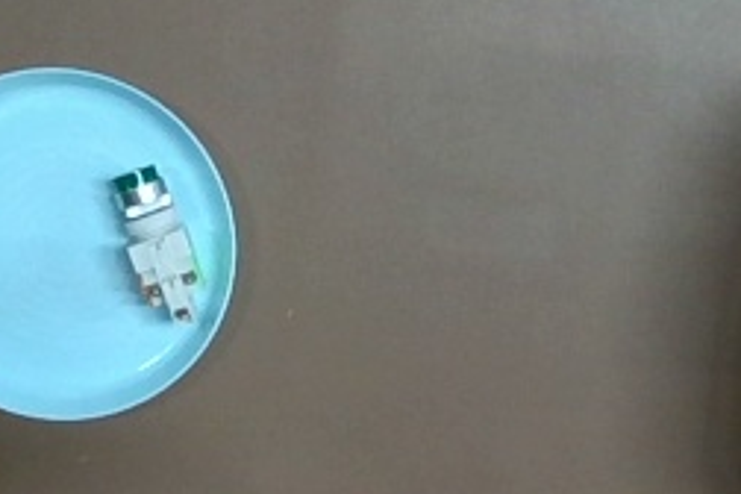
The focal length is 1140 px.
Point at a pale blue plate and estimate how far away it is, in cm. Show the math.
Pixel: (10, 280)
Opposite edges: (57, 69), (57, 419)
Span in pixels = 419 - 69 = 350 px
True span ≈ 18.4 cm
Distance from the camera = focal length * true span / span in pixels = 1140 * 18.4 / 350 = 59.9 cm
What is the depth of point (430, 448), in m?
0.631
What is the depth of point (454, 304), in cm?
61.3
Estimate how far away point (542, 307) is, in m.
0.614
